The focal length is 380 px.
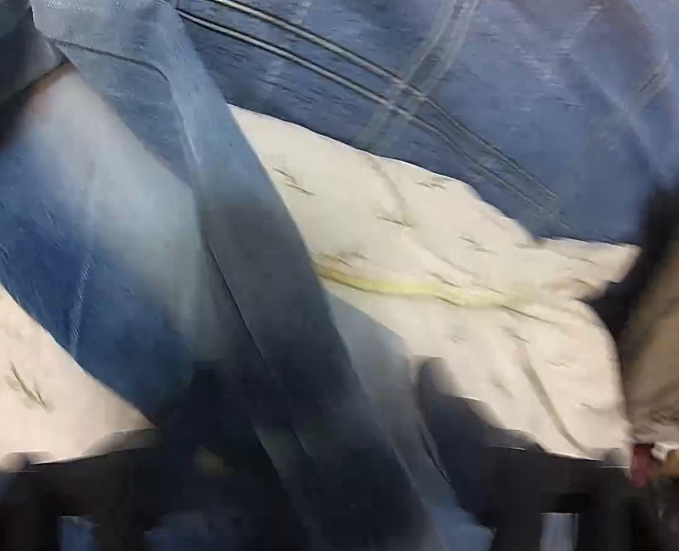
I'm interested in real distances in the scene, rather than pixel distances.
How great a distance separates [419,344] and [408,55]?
18.0 cm

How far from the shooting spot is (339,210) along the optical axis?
237 mm

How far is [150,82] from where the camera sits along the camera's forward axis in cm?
15.6

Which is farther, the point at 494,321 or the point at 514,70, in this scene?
the point at 494,321

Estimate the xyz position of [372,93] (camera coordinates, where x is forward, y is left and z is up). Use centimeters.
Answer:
(18.5, -1.8, 9.5)

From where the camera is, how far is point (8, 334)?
14.3 cm

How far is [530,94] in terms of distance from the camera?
183 millimetres

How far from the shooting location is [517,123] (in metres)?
0.197

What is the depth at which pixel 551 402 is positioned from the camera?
0.285m

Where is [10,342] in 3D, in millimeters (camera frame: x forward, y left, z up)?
(142, 167, -36)

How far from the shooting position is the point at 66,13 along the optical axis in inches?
4.92

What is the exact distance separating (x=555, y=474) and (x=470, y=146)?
191 mm

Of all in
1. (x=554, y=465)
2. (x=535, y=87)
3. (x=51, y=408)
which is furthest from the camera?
(x=535, y=87)

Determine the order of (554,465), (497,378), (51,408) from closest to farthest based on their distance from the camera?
(554,465) < (51,408) < (497,378)

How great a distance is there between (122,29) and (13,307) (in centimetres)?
15.5

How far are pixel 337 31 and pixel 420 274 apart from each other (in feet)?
0.536

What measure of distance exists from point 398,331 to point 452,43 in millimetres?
178

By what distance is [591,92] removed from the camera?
179mm

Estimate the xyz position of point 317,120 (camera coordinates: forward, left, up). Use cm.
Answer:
(19.6, 1.1, 8.4)

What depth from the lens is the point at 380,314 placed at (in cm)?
24.9

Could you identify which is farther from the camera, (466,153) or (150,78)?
(466,153)

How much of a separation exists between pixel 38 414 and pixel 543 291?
35.4 cm
